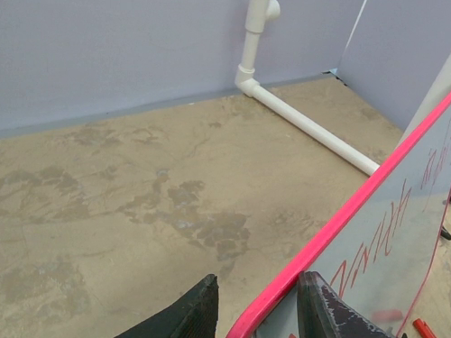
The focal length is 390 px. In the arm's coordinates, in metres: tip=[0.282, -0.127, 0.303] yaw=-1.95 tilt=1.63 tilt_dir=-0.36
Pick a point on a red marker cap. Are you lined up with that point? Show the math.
Red marker cap: at (426, 335)
Going straight down, the gripper lands at: (263, 278)
Offset right in the picture: about 0.280 m
Offset up in the picture: about 0.161 m (measured in the arm's xy plane; from this camera angle, the point appears below the landing spot)
Picture right, in the arm's axes = (cos(yaw), sin(yaw)) = (cos(-1.95), sin(-1.95)) = (-0.370, -0.929)
Picture up, in the arm's axes = (-sin(yaw), cos(yaw)) = (0.929, -0.370)
Move = offset right * picture right + offset up * picture up = 0.280 * (-0.370, -0.929) + 0.161 * (0.929, -0.370) = (0.046, -0.320) m
Goal = tip + move = (0.282, -0.127) + (0.046, -0.320) = (0.328, -0.447) m
Length of the move = sqrt(0.046^2 + (-0.320)^2) = 0.323 m
Lined up (within 0.02 m)? 0.323 >= 0.02, so no
